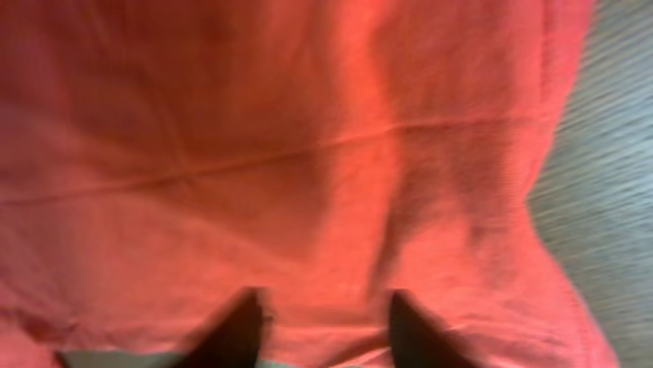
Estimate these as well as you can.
Q: Can you tell how far the spot at pixel [182, 291] is from the camera? (Unit: mm) Roughly is fine.
A: 203 millimeters.
Q: Depth-wise, how much farther is the spot at pixel [82, 140] than the spot at pixel [335, 76]? (Unit: mm) Roughly is fine.
A: 56 millimeters.
Q: How far does the spot at pixel [528, 84] lie from the point of view of this shot? (Unit: mm) Roughly is fine.
A: 102 millimeters.
